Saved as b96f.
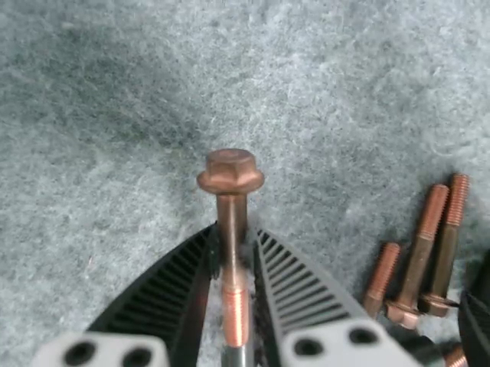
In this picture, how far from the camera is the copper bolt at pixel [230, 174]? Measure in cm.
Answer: 11.3 centimetres.
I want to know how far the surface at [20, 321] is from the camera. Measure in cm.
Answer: 15.8 centimetres.
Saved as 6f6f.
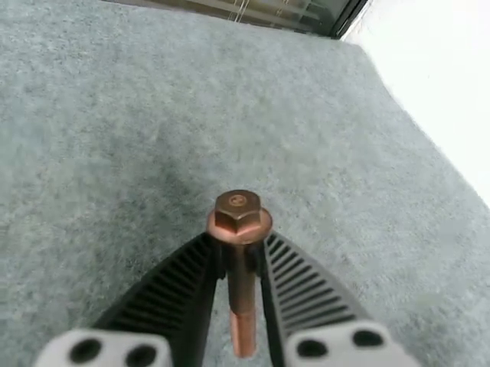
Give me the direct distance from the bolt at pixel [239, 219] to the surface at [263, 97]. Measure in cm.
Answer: 27.2 centimetres.
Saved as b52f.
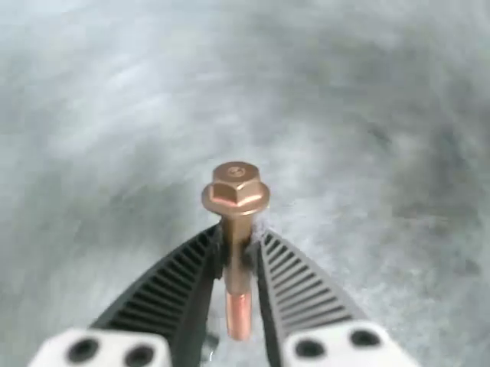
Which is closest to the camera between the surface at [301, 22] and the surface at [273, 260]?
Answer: The surface at [273, 260].
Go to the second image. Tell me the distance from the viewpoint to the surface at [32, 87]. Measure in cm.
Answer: 24.8 centimetres.
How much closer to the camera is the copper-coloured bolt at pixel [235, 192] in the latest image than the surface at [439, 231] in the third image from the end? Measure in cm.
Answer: 6.4 centimetres.
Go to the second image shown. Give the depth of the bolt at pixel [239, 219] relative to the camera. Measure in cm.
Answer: 10.8 centimetres.
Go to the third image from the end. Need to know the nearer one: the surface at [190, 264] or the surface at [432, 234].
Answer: The surface at [190, 264].
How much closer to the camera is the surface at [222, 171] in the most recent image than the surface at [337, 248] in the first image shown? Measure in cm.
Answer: 5.2 centimetres.
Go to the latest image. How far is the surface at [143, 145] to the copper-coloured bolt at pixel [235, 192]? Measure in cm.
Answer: 7.8 centimetres.
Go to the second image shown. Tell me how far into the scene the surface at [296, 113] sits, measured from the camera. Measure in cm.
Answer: 36.7 centimetres.
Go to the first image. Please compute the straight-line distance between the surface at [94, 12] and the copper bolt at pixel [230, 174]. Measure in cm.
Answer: 11.1 centimetres.
